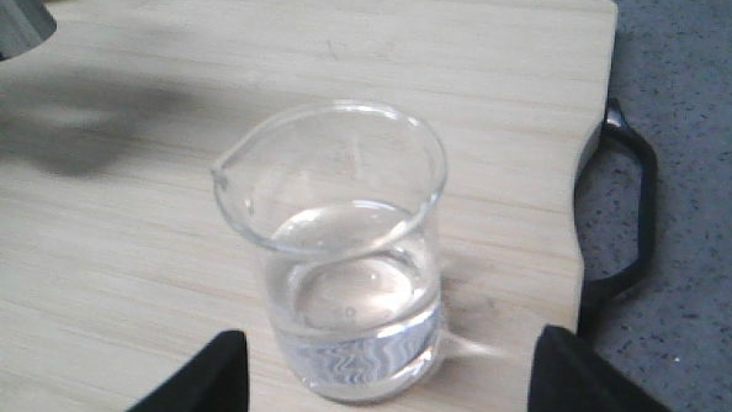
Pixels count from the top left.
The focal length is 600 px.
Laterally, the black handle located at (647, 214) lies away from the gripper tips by 87 millimeters to the right.
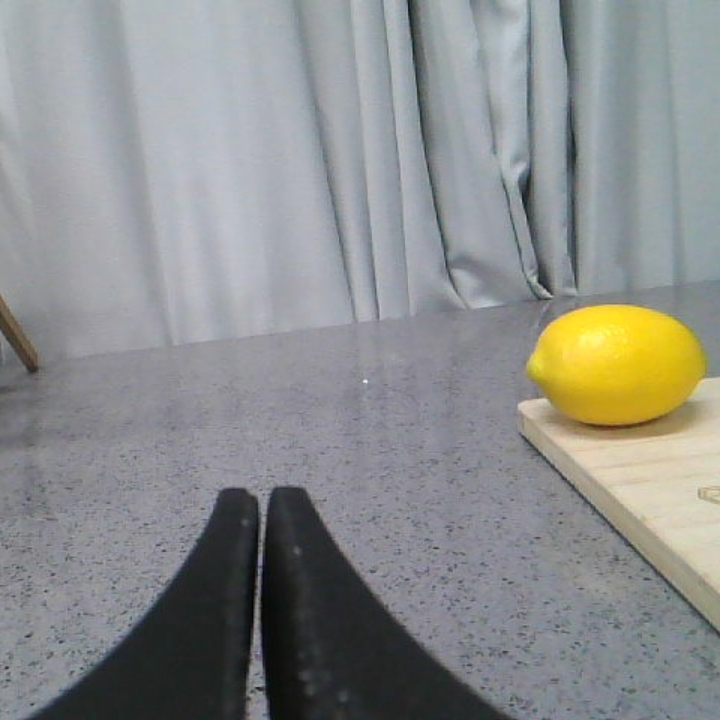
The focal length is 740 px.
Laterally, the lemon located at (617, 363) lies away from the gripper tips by 180 millimeters to the right.
